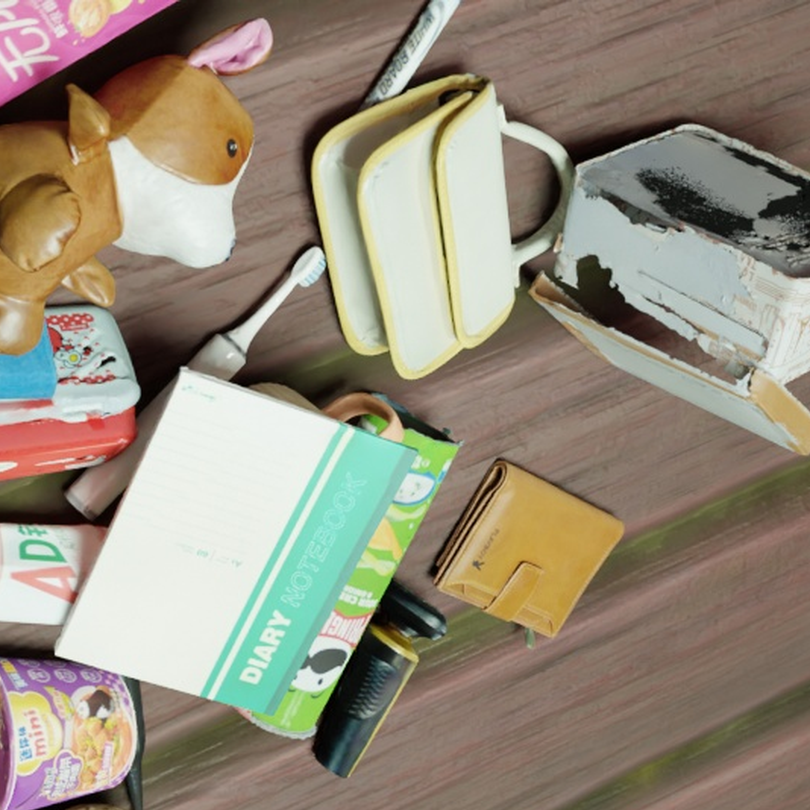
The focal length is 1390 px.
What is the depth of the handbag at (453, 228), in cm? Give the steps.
Edge pixels: (428, 82), (426, 376)
True size parallel to the image plane ≈ 18.2 cm
Size in pixels = √((428 - 426)² + (376 - 82)²) = 294 px
Distance from the camera = focal length × true size / size in pixels = 1390 × 18.2 / 294 = 86.0 cm
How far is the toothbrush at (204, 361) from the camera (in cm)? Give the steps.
Edge pixels: (323, 252), (75, 509)
True size parallel to the image plane ≈ 22.3 cm
Size in pixels = √((323 - 75)² + (509 - 252)²) = 357 px
Distance from the camera = focal length × true size / size in pixels = 1390 × 22.3 / 357 = 86.8 cm
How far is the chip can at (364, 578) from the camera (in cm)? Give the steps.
Edge pixels: (410, 412), (284, 738)
True size parallel to the image plane ≈ 23.9 cm
Size in pixels = √((410 - 284)² + (738 - 412)²) = 350 px
Distance from the camera = focal length × true size / size in pixels = 1390 × 23.9 / 350 = 94.9 cm
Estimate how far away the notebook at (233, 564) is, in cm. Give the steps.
Edge pixels: (300, 408), (171, 690)
True size parallel to the image plane ≈ 18.4 cm
Size in pixels = √((300 - 171)² + (690 - 408)²) = 310 px
Distance from the camera = focal length × true size / size in pixels = 1390 × 18.4 / 310 = 82.5 cm
